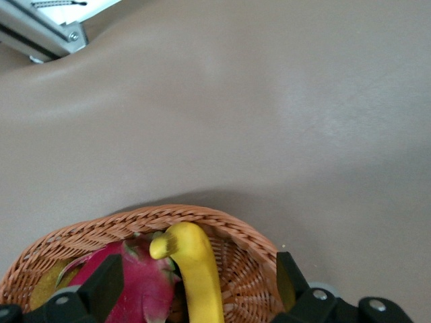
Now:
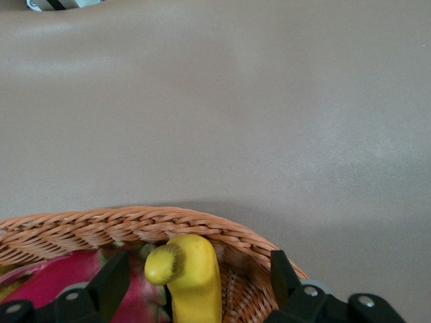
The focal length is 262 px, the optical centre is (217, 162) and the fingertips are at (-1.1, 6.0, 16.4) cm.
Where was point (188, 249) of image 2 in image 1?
[178, 234]
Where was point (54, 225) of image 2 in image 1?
[91, 229]
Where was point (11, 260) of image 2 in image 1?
[69, 254]
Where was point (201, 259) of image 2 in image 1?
[190, 238]
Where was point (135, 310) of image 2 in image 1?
[152, 277]
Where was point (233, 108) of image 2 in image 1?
[207, 114]
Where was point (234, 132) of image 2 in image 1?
[211, 134]
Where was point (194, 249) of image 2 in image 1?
[184, 233]
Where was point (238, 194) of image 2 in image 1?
[221, 182]
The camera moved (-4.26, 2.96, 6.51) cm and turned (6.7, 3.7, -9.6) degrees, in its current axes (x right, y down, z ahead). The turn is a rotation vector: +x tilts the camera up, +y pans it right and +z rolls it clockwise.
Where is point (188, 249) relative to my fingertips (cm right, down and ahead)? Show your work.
In image 1: (178, 234)
Lens distortion: small
Without the rotation = (178, 234) rotated by (-6.7, -3.7, 9.6) degrees = (144, 260)
Disparity in x = 144 - 188 = -44 px
Pixels from centre = 144 - 217 = -73 px
Depth = (focal length × move right - pixels from centre × move ahead) / disparity = (262 × (-4.26) - (-73) × 6.51) / (-44) = (-1116.12 - (-475.23)) / (-44) = -640.89 / (-44) = 14.6 cm
Right of the camera = (x - centre x) × depth / focal length = (188 - 217) × 14.6 / 262 = -1.6 cm
Down from the camera = (y - centre y) × depth / focal length = (249 - 162) × 14.6 / 262 = 4.8 cm
From the fingertips = (right, down, depth) - fingertips = (-1.6, 4.8, 14.6) - (-1.1, 6.0, 16.4) = (-0.5, -1.2, -1.8) cm
Is that point where the fingertips would close? maybe
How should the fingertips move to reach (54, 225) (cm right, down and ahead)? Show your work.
In image 1: (91, 229)
Lens distortion: small
Without the rotation = (91, 229) rotated by (-6.7, -3.7, 9.6) degrees = (52, 240)
Disparity in y = 240 - 225 = 15 px
Pixels from centre = 240 - 162 = 78 px
Depth = (focal length × move down - pixels from centre × move ahead) / disparity = (262 × 2.96 - 78 × 6.51) / 15 = (775.52 - 507.78) / 15 = 267.74 / 15 = 17.8 cm
Right of the camera ≈ -11.2 cm
Down from the camera ≈ 4.4 cm
From the fingertips = (right, down, depth) - fingertips = (-11.2, 4.4, 17.8) - (-1.1, 6.0, 16.4) = (-10.1, -1.6, 1.4) cm
Is that point where the fingertips would close? no
